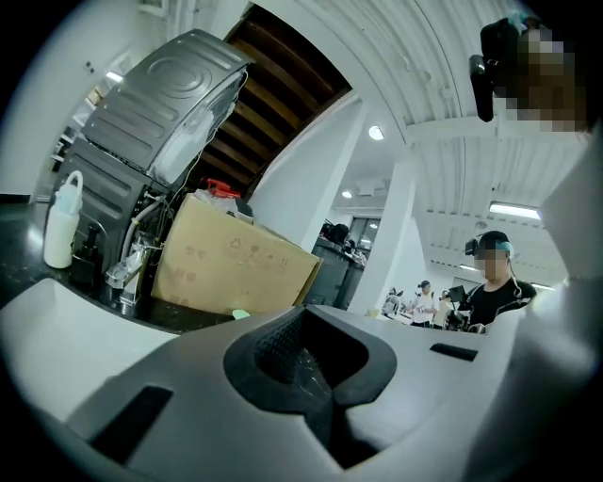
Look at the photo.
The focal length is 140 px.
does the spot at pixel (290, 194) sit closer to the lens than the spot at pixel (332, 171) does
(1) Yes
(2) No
2
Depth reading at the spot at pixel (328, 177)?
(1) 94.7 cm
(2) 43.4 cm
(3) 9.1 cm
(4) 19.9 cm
1
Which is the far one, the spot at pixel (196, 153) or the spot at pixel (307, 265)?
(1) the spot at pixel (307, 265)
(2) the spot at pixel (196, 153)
2
